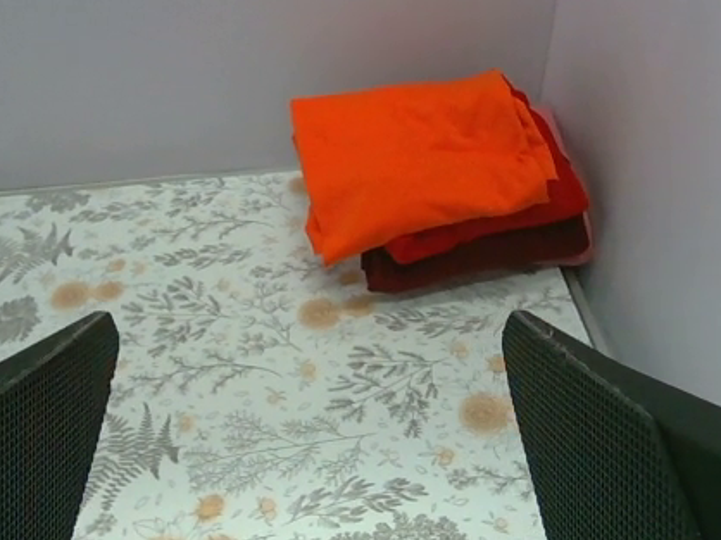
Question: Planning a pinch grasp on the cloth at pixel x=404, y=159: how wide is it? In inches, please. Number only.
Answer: 8.8

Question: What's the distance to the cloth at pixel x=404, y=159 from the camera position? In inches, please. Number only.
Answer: 24.8

